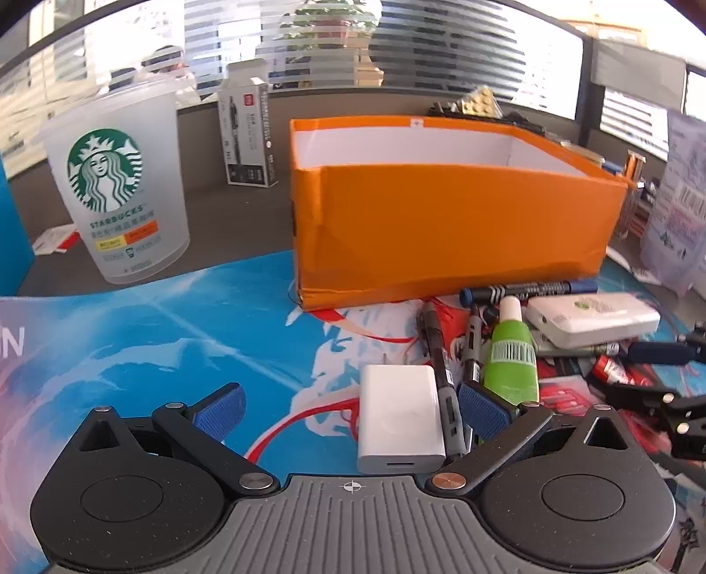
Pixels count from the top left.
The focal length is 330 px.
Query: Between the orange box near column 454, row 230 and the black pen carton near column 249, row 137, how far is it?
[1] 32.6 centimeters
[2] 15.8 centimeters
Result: 1
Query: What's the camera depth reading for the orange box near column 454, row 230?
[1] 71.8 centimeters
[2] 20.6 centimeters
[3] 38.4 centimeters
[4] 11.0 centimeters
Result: 2
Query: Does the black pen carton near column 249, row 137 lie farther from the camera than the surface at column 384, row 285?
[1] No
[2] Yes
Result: 2
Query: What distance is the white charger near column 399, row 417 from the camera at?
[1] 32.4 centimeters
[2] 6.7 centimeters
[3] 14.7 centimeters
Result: 3
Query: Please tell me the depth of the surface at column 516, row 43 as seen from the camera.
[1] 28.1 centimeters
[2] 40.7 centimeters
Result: 2
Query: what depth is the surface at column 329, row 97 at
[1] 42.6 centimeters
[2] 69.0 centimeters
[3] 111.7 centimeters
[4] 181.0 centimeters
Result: 1
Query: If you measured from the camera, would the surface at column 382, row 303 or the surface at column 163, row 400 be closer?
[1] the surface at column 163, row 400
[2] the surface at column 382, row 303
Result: 1
